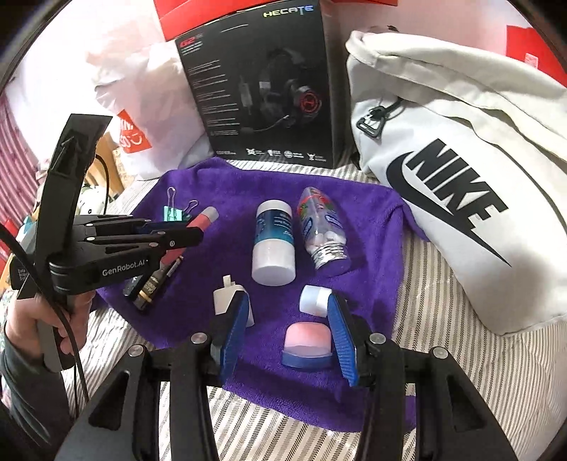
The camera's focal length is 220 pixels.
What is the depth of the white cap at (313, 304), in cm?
16.1
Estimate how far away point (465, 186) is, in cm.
11.8
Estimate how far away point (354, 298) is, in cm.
17.1
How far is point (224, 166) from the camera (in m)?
0.278
